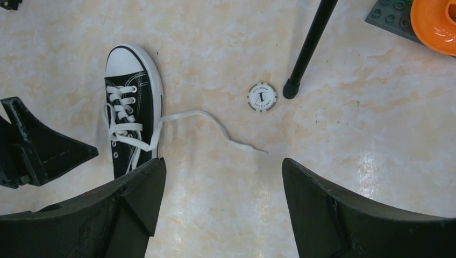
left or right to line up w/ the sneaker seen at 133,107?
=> Left for the sneaker seen at 133,107.
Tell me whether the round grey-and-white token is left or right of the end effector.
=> The round grey-and-white token? right.
